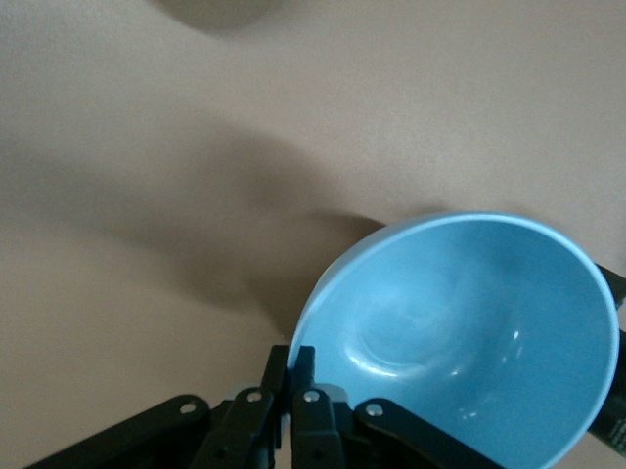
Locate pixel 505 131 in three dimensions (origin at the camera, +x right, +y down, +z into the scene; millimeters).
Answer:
(151, -86, 301)

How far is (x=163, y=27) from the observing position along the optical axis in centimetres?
23.6

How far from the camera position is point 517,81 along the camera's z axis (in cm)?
29.0

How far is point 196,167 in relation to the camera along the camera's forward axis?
26.6cm

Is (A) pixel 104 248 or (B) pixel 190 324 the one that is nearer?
(A) pixel 104 248

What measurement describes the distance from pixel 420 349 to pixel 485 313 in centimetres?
3.9

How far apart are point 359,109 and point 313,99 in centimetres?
3.5

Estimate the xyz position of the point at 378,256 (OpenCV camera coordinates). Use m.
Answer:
(0.029, 0.008, 0.179)

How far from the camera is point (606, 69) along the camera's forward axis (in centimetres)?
30.1

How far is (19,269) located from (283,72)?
0.231 meters

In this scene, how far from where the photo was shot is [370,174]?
0.292m

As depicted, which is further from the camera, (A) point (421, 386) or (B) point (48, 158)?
(B) point (48, 158)

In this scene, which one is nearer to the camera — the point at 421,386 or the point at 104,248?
the point at 421,386

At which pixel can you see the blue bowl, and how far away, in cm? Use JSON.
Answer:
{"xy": [469, 333], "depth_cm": 19.7}

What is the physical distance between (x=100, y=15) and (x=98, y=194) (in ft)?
0.367

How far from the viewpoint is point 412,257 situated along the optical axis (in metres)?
0.181

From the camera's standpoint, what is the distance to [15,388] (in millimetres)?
293

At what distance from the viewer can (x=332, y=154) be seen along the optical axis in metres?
0.282
